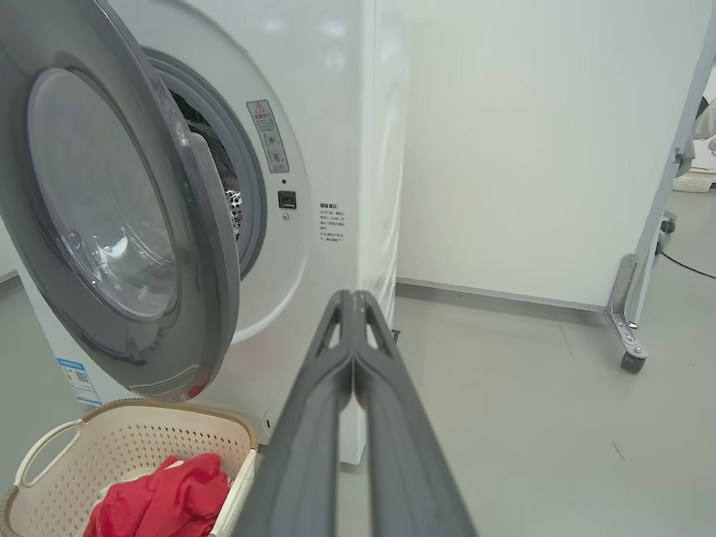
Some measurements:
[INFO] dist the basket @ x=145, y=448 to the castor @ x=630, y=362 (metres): 0.98
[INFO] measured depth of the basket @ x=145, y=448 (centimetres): 56
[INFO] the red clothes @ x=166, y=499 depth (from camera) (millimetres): 422
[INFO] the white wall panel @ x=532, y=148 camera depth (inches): 33
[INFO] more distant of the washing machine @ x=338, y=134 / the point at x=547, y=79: point at x=547, y=79
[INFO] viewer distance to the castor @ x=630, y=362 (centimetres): 83
